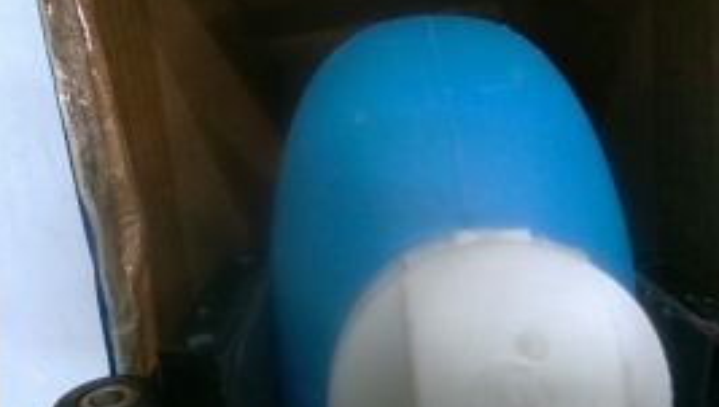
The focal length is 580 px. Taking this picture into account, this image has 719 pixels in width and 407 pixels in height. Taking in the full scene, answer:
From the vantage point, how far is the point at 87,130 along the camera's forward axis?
0.275ft

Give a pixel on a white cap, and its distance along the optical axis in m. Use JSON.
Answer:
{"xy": [451, 316], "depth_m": 0.058}

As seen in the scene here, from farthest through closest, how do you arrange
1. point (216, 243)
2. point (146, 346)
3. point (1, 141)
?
1. point (1, 141)
2. point (216, 243)
3. point (146, 346)

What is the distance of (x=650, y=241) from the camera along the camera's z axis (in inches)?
3.76

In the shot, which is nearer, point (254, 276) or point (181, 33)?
point (254, 276)

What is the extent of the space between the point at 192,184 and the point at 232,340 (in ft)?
0.13

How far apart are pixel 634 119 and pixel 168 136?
9.1 cm

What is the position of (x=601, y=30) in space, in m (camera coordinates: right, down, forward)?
(0.054, -0.038, 0.131)

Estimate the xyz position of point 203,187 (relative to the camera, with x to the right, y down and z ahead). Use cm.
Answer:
(-2.7, -0.3, 10.3)

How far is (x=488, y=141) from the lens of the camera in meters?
0.07

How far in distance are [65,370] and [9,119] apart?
0.11 m

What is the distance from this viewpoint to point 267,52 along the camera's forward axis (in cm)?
21.5

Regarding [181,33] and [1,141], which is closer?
[181,33]

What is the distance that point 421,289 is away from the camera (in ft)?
0.20

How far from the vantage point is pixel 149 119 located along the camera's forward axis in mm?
100

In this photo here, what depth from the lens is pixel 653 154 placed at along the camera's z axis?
110 mm

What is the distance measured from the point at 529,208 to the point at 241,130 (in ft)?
0.34

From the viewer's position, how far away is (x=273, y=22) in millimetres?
204
